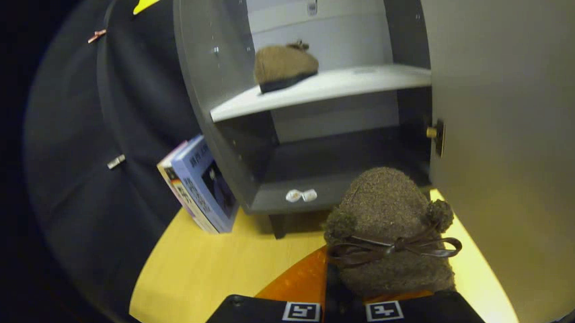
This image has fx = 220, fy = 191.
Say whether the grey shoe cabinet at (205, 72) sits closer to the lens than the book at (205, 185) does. yes
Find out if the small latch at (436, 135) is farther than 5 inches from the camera yes
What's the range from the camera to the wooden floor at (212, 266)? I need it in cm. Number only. 44.9
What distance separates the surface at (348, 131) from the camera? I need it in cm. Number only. 58.8
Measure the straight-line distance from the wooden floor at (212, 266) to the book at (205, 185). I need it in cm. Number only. 22.0
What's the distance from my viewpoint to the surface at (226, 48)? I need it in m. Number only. 0.379
